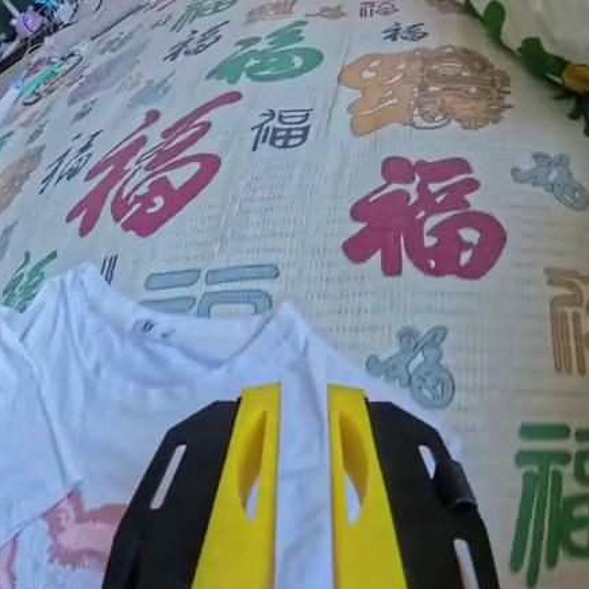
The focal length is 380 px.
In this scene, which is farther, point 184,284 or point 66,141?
point 66,141

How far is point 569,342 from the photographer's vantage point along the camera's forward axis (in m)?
0.23

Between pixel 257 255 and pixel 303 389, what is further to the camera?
pixel 257 255

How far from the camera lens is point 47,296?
0.38 metres

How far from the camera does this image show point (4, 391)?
1.138 feet

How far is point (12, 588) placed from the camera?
240 mm

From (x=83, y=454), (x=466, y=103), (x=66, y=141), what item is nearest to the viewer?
(x=83, y=454)

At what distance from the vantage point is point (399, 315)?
10.46 inches

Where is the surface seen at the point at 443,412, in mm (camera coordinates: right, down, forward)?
(98, 73, 227)

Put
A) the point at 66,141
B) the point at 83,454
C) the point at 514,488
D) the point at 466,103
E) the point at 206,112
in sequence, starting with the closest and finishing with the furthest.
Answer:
the point at 514,488 < the point at 83,454 < the point at 466,103 < the point at 206,112 < the point at 66,141

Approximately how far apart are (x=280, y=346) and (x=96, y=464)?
0.611 ft

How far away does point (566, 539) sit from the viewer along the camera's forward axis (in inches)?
6.64

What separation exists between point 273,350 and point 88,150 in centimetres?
45.0

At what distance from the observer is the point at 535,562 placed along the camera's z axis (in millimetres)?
167

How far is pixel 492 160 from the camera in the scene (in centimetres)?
31.4

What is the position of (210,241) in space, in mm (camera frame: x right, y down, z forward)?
(-75, -50, 343)

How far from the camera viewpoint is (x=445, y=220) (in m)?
0.29

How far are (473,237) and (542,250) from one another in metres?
0.06

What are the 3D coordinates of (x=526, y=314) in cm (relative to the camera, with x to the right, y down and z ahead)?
(16.4, 0.6, 24.4)

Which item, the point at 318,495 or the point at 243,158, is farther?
the point at 243,158

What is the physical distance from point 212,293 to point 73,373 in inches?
6.21

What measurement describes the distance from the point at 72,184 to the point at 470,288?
19.72 inches

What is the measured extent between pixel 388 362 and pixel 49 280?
38.1 centimetres
